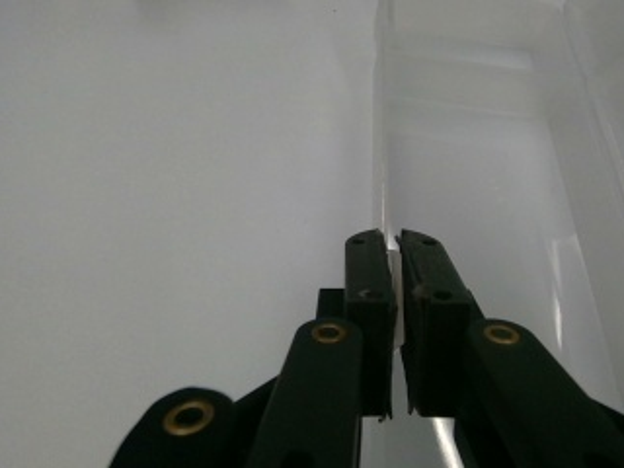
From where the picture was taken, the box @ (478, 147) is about 4.9 inches away.
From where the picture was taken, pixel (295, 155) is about 6.2 inches away.
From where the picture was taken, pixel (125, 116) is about 6.9 inches away.
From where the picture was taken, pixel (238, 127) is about 6.6 inches away.
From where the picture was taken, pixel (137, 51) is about 7.6 inches away.
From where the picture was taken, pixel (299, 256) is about 5.4 inches away.
